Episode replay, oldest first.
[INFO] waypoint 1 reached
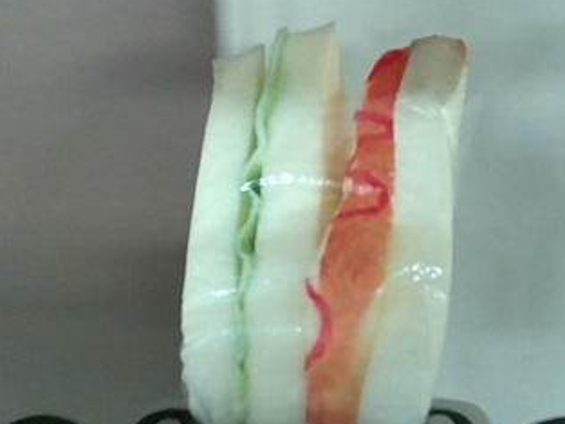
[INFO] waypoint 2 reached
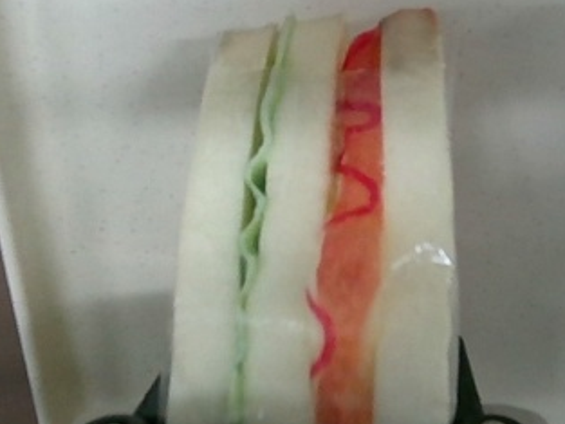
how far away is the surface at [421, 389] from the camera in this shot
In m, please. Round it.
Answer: 0.11
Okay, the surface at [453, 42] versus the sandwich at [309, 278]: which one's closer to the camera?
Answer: sandwich at [309, 278]
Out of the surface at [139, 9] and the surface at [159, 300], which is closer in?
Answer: surface at [139, 9]
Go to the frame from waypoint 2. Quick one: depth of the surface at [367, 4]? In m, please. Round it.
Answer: 0.16
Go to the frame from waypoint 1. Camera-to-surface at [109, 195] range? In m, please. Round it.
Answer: 0.23
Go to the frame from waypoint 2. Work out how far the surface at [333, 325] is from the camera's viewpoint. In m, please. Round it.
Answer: 0.11
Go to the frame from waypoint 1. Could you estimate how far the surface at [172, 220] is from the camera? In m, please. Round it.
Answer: 0.23
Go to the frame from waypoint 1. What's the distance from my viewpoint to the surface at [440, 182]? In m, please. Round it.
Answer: 0.13
